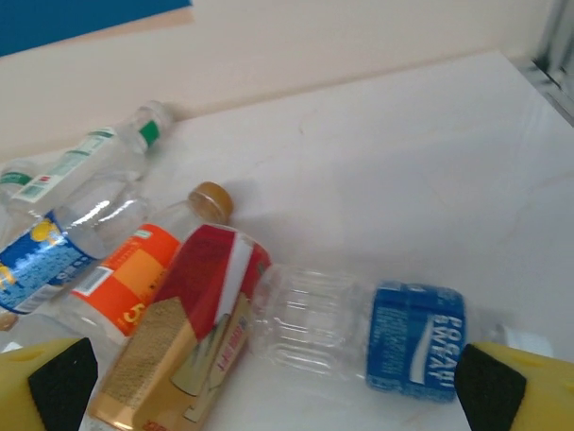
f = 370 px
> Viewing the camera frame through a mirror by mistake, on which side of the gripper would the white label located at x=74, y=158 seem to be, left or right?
right
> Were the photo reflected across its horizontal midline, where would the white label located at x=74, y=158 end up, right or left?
left
